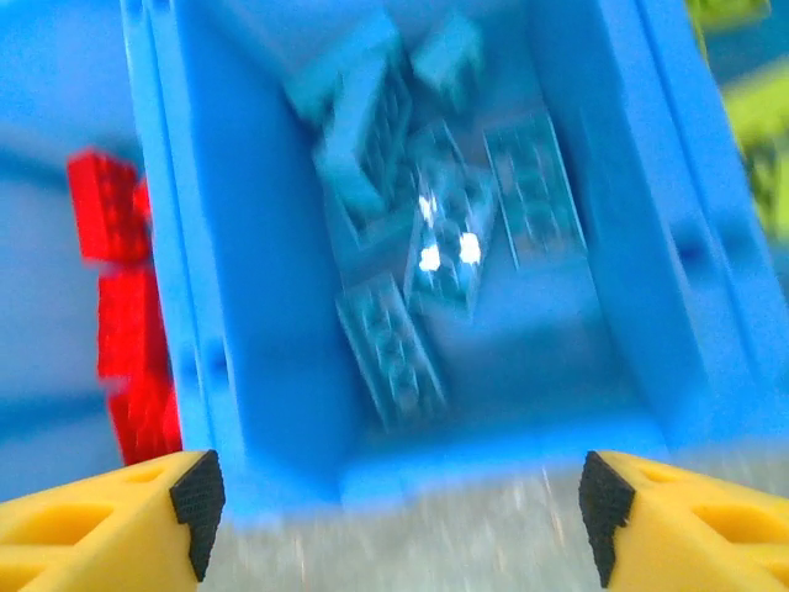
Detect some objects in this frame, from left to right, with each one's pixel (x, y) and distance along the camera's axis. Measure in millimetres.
1. blue plastic bin: [64, 88], 242 mm
2. red toy brick: [110, 230], 270 mm
3. red toy brick: [132, 338], 270 mm
4. red toy brick: [146, 428], 261 mm
5. teal toy brick: [311, 93], 250 mm
6. teal toy brick: [359, 156], 223 mm
7. teal toy brick: [401, 376], 230 mm
8. teal toy brick: [450, 62], 225 mm
9. teal toy brick: [454, 223], 224 mm
10. teal toy brick: [541, 221], 218 mm
11. blue plastic bin: [651, 342], 161 mm
12. blue plastic bin: [689, 85], 126 mm

